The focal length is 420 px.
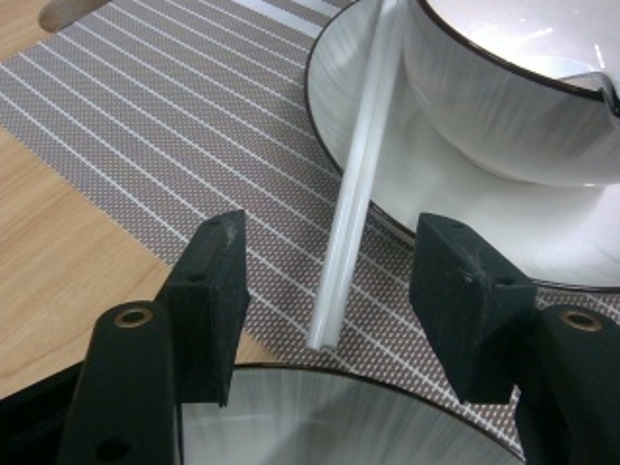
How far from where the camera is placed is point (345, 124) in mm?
175

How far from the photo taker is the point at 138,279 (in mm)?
159

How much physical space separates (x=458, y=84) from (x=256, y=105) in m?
0.111

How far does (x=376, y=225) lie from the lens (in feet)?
0.568

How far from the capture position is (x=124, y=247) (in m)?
0.166

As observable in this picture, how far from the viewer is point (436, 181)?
175 mm

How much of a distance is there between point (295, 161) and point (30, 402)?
14.6 centimetres

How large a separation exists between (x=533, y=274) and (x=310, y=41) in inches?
6.75

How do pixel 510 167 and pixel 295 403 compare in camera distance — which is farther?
pixel 510 167

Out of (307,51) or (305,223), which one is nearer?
(305,223)

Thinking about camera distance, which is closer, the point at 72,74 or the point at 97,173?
the point at 97,173

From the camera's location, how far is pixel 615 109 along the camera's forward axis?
0.271ft

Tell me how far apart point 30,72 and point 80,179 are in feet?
0.298

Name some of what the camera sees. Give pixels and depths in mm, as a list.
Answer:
- bowl (539, 107): 114 mm
- white spoon handle (357, 194): 136 mm

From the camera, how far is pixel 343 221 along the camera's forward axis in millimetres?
130

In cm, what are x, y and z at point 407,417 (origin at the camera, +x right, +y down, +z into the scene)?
(2.3, 4.4, 10.1)

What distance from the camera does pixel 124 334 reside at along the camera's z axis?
6.3 centimetres

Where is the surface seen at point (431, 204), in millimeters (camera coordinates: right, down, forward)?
(48, -11, 168)
